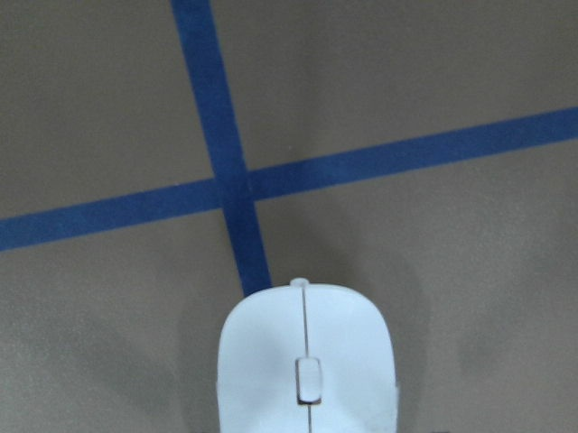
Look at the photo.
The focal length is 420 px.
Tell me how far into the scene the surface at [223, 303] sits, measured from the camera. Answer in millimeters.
Approx. 141 millimetres
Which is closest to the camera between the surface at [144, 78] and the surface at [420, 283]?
The surface at [144, 78]
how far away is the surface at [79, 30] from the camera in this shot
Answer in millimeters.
Approx. 110 millimetres
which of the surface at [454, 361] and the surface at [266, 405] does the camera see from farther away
The surface at [454, 361]
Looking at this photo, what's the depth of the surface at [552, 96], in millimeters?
Approx. 129 millimetres
